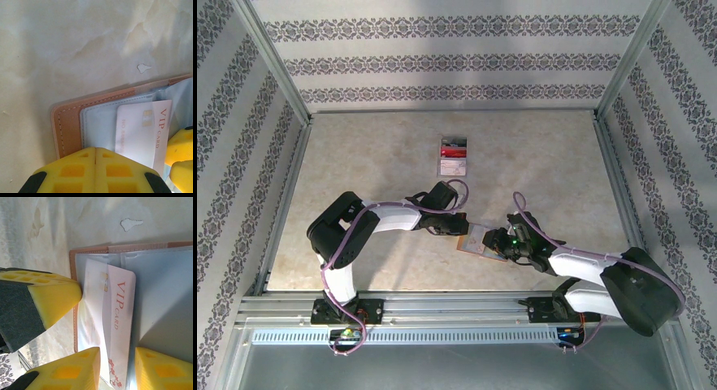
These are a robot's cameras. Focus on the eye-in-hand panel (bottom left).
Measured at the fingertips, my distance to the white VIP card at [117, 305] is 30mm.
